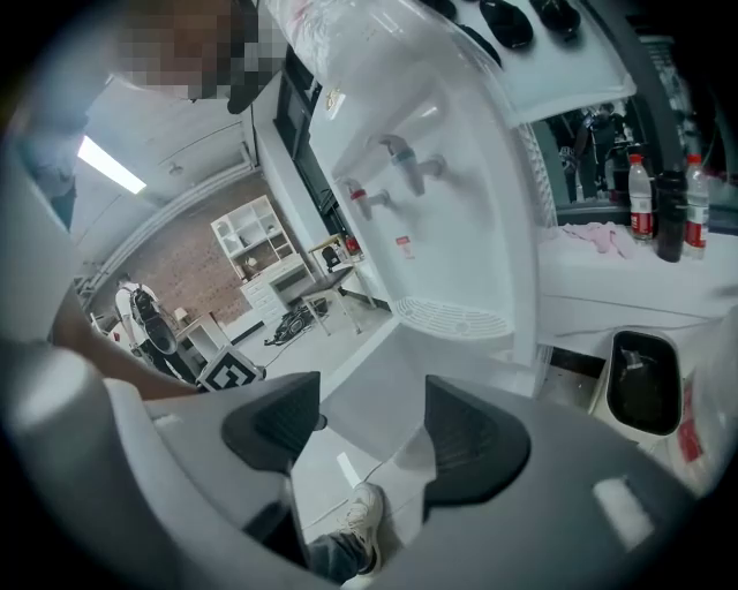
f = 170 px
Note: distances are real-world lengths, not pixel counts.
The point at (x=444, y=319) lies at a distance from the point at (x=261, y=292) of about 2.669 m.
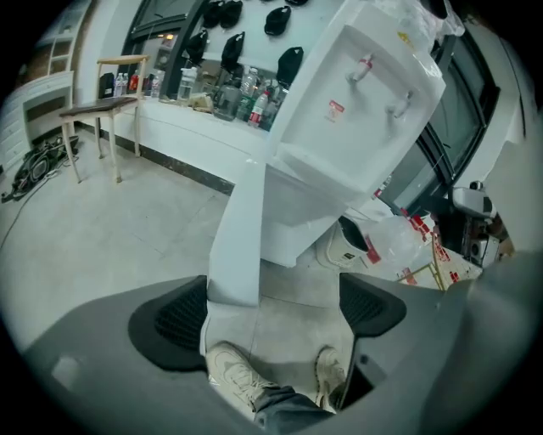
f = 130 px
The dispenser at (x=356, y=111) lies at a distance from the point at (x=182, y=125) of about 0.764 m.
